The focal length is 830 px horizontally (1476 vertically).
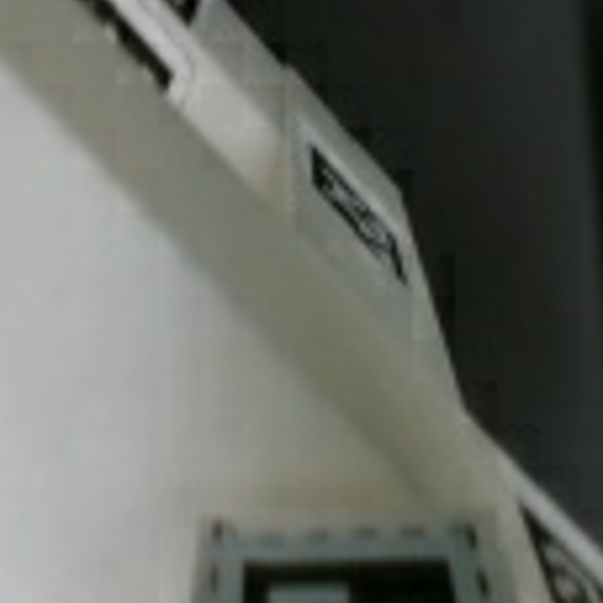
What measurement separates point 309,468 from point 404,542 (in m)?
0.016

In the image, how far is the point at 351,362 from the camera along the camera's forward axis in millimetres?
98

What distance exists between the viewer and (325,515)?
9.2 cm

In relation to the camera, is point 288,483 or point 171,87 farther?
point 171,87

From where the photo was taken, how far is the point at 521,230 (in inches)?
7.50

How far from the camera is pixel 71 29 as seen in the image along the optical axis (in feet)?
0.314

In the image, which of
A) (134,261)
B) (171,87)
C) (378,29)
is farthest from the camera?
(378,29)

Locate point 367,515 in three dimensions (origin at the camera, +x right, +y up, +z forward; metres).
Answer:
(0.007, -0.013, 0.092)

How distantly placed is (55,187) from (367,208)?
75mm

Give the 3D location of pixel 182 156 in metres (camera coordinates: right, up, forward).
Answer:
(-0.014, 0.010, 0.099)

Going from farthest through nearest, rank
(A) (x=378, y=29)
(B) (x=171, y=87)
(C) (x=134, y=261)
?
(A) (x=378, y=29)
(B) (x=171, y=87)
(C) (x=134, y=261)

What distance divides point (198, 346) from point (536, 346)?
0.414 feet

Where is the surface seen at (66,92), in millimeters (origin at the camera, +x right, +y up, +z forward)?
(-25, 12, 88)

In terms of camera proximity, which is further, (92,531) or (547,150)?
(547,150)

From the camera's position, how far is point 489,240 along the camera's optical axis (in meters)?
0.191

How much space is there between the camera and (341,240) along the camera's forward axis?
0.131 metres

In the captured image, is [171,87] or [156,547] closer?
[156,547]

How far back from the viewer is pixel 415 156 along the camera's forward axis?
0.187 meters

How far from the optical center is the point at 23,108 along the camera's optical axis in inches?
3.27

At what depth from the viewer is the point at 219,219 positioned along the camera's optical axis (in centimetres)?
9.6

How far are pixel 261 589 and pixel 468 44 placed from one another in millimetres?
125

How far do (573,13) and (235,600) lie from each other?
5.38 inches

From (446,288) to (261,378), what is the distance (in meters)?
0.111
